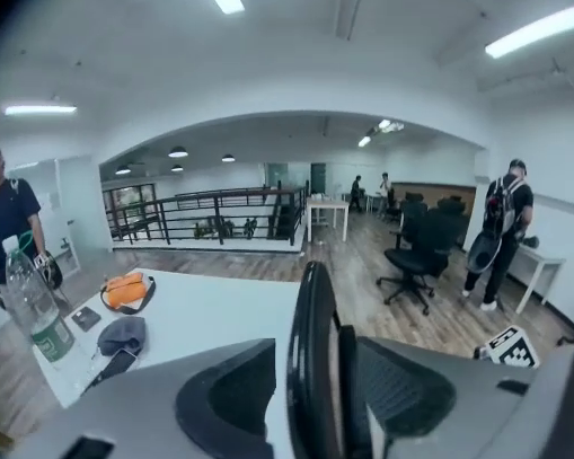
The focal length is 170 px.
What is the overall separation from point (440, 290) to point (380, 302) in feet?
2.974

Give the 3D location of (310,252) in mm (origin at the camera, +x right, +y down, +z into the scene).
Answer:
(399, 382, 2858)

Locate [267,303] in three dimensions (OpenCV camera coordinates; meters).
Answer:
(-0.063, 0.224, 0.487)

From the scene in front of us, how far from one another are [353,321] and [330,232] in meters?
2.782

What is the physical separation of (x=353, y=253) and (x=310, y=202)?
1375 millimetres

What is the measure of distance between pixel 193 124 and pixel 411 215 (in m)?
3.718

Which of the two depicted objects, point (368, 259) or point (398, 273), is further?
point (368, 259)

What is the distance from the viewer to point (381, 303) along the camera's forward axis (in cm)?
143.1

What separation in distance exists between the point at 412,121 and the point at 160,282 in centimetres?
333.0

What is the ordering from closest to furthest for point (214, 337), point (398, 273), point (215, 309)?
point (214, 337) < point (215, 309) < point (398, 273)

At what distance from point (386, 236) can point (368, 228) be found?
748 millimetres

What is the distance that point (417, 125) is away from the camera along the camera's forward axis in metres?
2.043

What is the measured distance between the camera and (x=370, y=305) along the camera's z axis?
1438 mm

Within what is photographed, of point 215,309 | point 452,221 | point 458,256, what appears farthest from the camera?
point 458,256

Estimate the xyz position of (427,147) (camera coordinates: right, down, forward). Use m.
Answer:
(3.971, -2.598, 3.831)

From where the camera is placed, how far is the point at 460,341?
30.62 inches

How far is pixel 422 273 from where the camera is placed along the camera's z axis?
1.150m

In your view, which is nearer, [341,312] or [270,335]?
[270,335]

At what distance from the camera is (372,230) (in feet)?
13.267

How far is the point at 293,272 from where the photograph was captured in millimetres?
2193

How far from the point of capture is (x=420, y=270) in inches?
45.38

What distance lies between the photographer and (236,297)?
0.526m

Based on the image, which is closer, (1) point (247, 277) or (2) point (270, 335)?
(2) point (270, 335)
